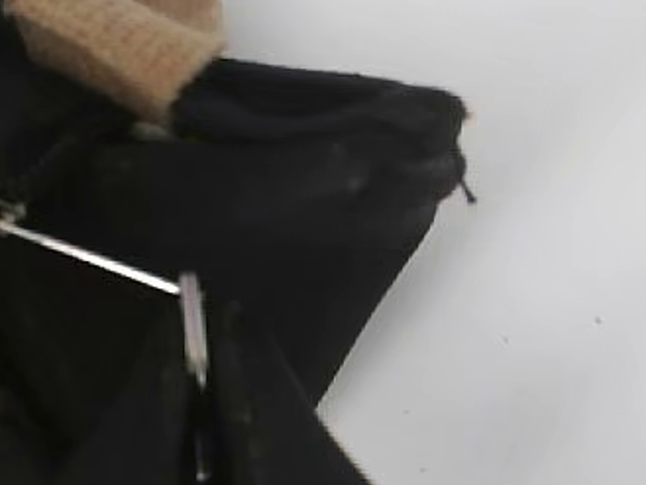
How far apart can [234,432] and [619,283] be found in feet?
0.762

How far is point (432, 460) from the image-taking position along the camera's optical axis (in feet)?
0.959

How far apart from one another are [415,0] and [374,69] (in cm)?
2.6

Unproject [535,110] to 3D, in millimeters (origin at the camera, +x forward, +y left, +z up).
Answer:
(306, -65, 41)

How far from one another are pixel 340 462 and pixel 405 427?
0.684 feet

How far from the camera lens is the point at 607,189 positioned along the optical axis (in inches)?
12.02

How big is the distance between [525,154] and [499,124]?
0.012m

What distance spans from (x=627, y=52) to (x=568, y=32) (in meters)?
0.019

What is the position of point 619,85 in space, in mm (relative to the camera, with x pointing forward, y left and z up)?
(308, -90, 49)

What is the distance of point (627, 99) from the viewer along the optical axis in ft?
1.011

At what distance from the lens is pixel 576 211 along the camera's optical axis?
0.304 m

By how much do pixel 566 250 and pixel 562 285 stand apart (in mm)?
11

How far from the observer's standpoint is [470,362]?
0.296 metres

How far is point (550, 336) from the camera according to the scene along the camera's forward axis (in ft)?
0.984

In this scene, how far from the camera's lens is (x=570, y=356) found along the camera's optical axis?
30.0cm

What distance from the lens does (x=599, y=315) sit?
0.302 metres

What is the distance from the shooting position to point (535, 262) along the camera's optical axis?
0.990 ft

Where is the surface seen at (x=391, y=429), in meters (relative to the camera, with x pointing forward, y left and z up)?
(0.292, -0.020, -0.055)
